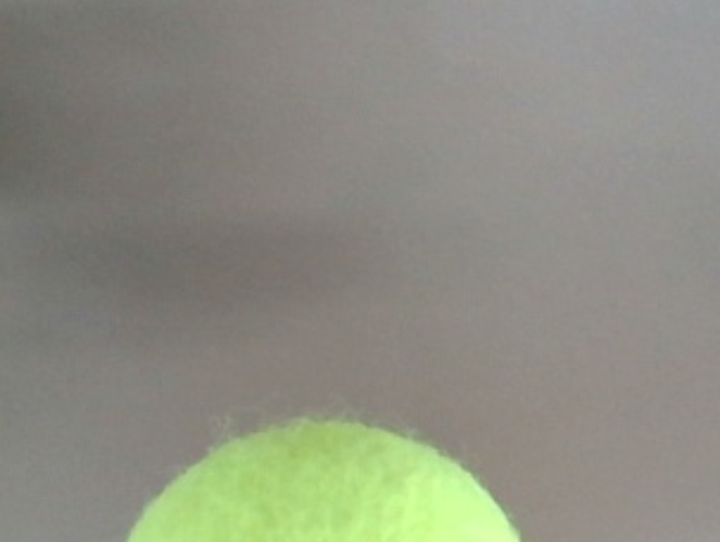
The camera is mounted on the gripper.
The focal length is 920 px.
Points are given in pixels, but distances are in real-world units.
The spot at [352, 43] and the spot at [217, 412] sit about 18 cm from each other.
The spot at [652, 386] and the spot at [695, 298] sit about 5 cm from each other.
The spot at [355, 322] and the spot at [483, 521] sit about 29 cm from each other.
